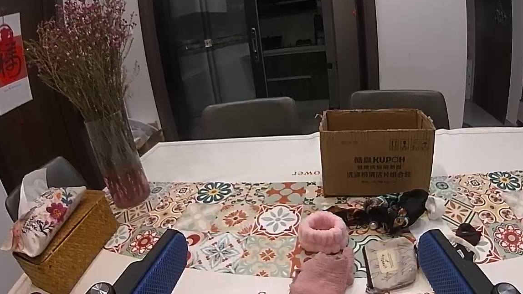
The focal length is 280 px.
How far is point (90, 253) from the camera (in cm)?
43.7
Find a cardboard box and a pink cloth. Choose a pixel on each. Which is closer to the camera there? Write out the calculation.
Cardboard box: at (372, 151), depth ≈ 53.7 cm
Pink cloth: at (322, 231), depth ≈ 43.8 cm
Comparison: 43.8 < 53.7
Answer: pink cloth
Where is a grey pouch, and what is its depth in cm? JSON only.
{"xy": [390, 260], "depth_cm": 40.7}
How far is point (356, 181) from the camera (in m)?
0.573
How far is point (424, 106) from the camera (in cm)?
93.5
